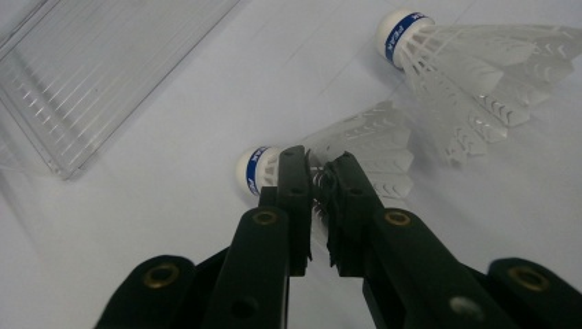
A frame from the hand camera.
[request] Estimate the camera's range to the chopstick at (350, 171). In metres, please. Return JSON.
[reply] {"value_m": null}
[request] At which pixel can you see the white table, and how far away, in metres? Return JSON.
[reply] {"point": [170, 226], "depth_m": 0.168}
